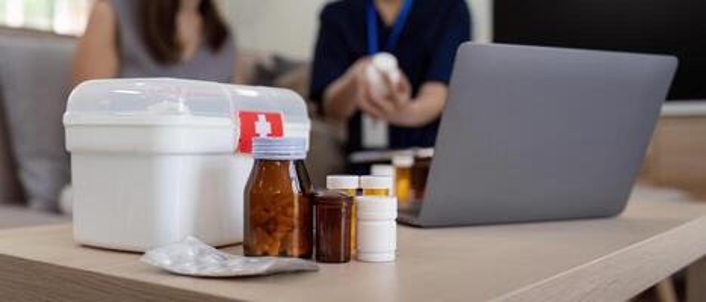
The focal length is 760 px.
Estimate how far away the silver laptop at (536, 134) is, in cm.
86.4
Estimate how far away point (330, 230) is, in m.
0.620
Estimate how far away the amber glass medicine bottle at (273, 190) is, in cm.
61.8
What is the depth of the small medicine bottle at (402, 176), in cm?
111.0
